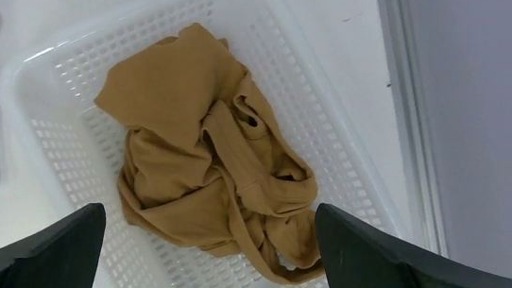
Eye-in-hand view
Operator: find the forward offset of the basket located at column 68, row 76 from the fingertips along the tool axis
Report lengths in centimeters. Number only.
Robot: 20.2
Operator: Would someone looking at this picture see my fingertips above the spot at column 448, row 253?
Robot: yes
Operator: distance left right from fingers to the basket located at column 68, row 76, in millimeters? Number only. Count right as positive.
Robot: -132
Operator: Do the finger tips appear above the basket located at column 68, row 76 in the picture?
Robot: no
